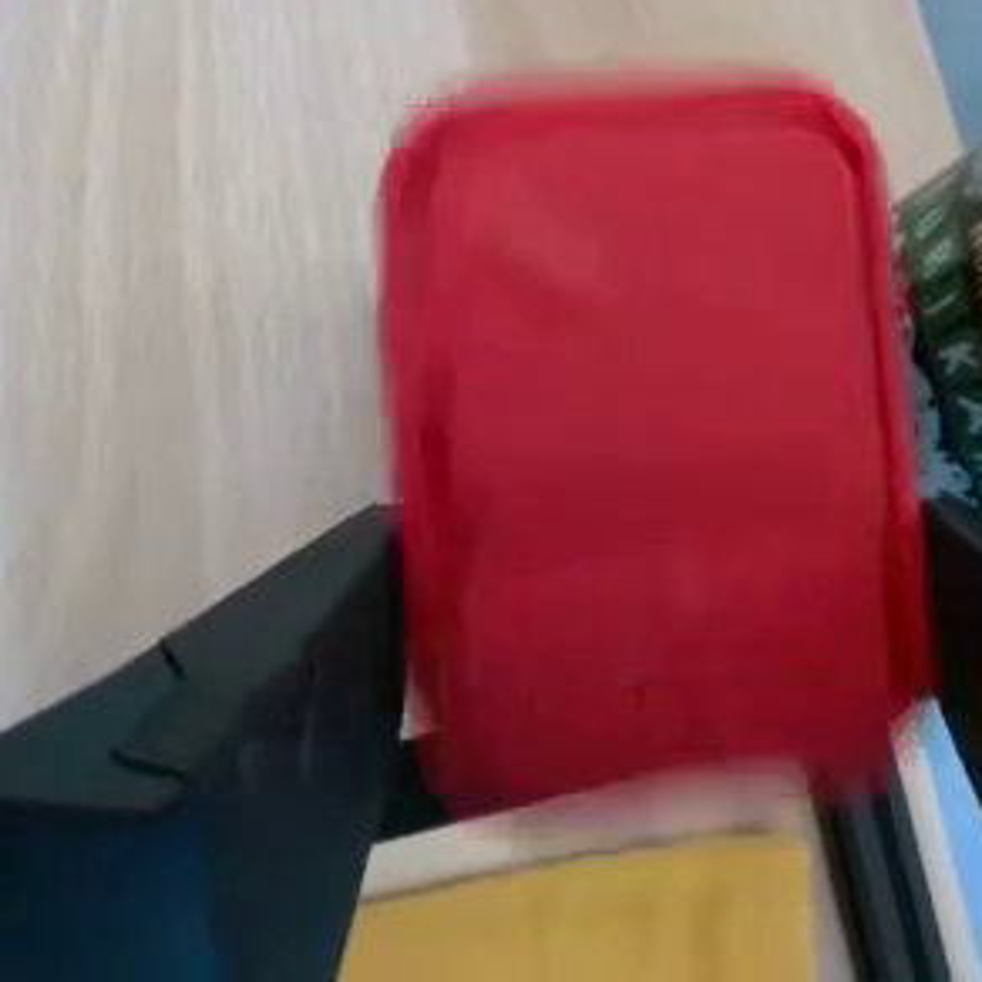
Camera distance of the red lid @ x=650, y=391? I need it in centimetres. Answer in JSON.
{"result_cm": 9.2}
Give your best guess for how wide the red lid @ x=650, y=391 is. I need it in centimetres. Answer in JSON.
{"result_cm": 4.4}
